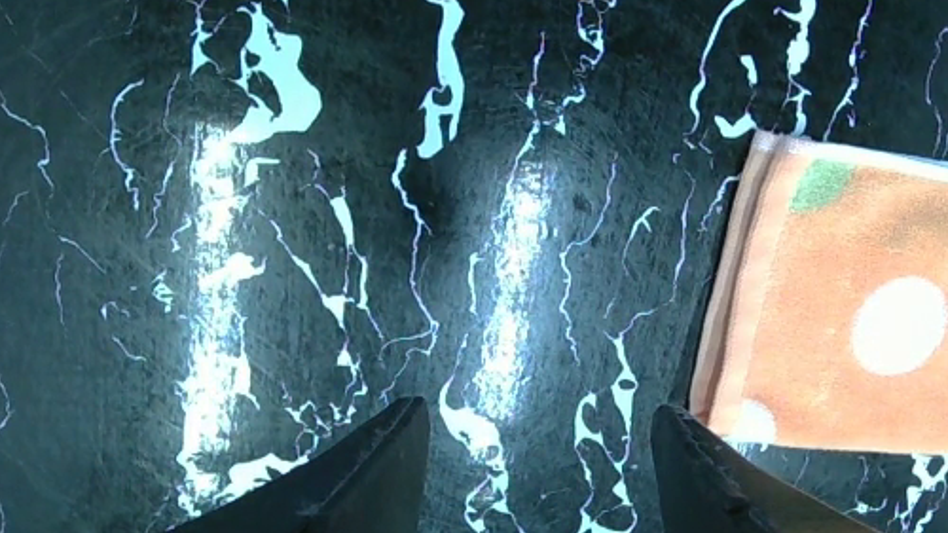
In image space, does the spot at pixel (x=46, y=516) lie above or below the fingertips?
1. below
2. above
1
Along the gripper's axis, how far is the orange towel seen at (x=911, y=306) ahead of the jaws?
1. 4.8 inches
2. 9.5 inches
1
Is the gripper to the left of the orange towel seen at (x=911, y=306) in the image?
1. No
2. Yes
2
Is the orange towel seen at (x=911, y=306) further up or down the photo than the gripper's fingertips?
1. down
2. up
2
